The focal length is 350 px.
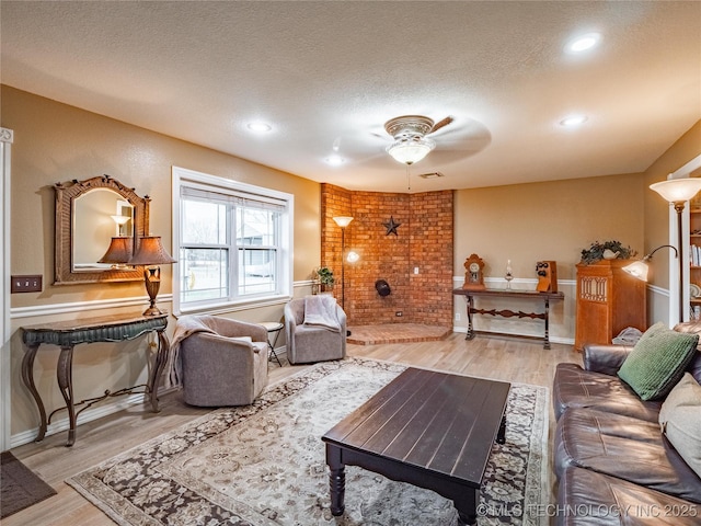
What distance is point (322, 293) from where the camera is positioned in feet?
17.7

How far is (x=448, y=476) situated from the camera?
56.8 inches

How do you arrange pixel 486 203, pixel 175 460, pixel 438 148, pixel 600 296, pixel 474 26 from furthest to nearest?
pixel 486 203
pixel 600 296
pixel 438 148
pixel 175 460
pixel 474 26

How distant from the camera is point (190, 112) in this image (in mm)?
2854

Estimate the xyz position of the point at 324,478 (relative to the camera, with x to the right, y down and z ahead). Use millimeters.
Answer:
(-150, 1254, 2039)

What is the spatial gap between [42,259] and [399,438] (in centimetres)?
282

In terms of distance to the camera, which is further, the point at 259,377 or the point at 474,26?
the point at 259,377

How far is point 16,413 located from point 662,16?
4.53 meters

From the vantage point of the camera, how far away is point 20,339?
2486mm

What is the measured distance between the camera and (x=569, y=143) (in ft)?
11.6

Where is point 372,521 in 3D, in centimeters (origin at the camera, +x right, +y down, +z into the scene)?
(11, 127, 172)

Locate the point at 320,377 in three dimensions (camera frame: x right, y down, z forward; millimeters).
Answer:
(-323, 1229, 3756)

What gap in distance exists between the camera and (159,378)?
117 inches

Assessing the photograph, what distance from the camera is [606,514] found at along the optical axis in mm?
1193

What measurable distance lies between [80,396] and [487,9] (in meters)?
3.76

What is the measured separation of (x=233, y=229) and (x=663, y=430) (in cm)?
413

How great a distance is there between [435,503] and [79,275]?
299cm

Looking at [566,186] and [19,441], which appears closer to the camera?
[19,441]

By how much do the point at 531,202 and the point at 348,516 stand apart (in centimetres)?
521

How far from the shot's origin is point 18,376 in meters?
2.48

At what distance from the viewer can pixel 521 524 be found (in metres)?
1.69

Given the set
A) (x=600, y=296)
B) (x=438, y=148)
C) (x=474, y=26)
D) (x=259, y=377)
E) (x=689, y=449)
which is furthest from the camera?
(x=600, y=296)
